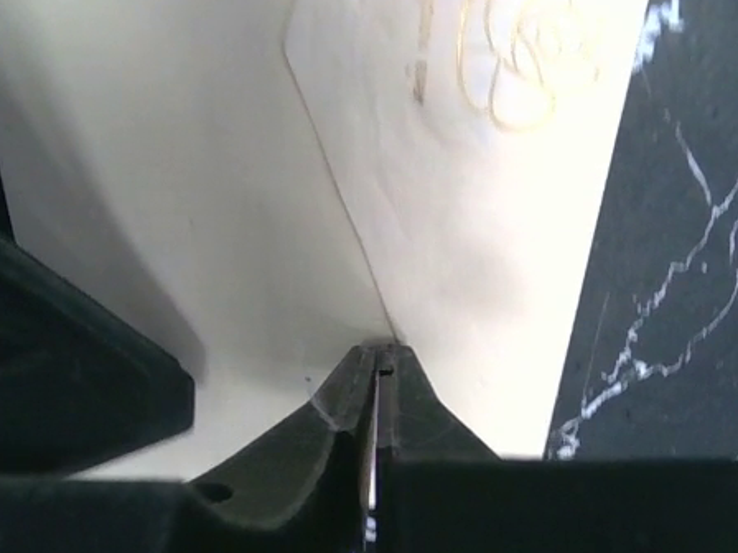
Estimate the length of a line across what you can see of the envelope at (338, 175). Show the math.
Actual span ≈ 11.0 cm
Endpoints: (4, 175), (605, 175)
Span in pixels = 605 - 4 = 601 px
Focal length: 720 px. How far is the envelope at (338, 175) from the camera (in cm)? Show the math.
Distance from the camera = focal length · actual span / span in pixels = 720 · 11.0 / 601 = 13.2 cm
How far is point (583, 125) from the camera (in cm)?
13.0
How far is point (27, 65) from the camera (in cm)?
11.8
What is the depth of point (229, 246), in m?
0.14
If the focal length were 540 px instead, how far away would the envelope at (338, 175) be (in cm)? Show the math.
Distance from the camera = focal length · actual span / span in pixels = 540 · 11.0 / 601 = 9.9 cm
